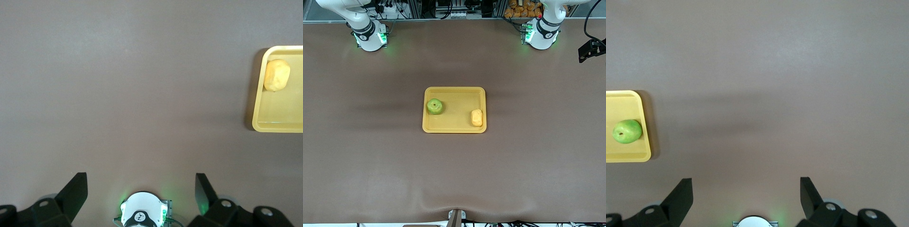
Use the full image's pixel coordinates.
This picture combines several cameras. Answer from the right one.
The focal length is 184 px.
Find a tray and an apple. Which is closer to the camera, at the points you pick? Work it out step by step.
Tray: at (625, 153), depth ≈ 68.8 cm
Apple: at (627, 131), depth ≈ 59.7 cm
Comparison: 59.7 < 68.8
Closer: apple
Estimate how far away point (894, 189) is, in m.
0.68
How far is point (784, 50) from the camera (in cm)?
58.5
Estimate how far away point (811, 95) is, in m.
0.61
